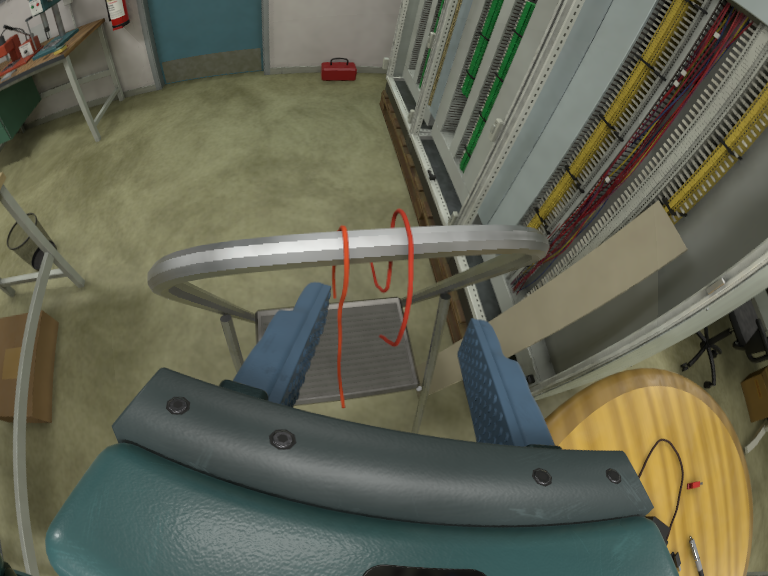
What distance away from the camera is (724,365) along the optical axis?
1.88 meters

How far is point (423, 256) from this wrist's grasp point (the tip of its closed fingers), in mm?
133

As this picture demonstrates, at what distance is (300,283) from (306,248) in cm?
146.1

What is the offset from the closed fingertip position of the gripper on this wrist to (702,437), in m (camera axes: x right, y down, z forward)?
(0.565, 0.254, 0.246)

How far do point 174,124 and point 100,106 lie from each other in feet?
3.78

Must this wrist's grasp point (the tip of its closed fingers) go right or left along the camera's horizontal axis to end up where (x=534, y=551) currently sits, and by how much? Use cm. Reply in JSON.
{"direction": "right", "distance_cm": 1.8}

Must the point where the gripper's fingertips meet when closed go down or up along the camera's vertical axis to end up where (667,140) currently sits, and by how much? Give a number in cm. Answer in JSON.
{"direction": "up", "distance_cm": 36.5}

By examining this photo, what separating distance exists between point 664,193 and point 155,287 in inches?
38.27

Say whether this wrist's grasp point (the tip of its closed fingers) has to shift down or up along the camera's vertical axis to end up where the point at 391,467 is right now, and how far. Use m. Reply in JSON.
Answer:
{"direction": "down", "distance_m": 0.016}

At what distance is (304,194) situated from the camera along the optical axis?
1.94 m

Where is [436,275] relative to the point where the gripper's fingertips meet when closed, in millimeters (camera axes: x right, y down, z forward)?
(265, -79, 1634)

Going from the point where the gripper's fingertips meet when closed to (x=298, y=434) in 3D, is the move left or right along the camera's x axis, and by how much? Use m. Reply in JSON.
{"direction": "left", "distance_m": 0.021}

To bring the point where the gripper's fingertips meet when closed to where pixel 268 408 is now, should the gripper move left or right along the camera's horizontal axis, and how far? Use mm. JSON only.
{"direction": "left", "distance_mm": 28}

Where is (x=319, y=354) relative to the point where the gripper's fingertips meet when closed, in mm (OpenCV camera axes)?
(-159, 143, 656)

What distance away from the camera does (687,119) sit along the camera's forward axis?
548 millimetres

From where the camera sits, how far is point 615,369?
1098mm

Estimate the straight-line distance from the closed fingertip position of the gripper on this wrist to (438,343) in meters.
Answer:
0.60

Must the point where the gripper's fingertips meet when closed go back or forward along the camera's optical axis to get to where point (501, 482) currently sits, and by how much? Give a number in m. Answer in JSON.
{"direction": "back", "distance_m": 0.097}

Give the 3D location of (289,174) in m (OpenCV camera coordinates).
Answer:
(-0.578, -0.694, 2.005)

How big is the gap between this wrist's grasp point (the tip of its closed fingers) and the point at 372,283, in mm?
1579
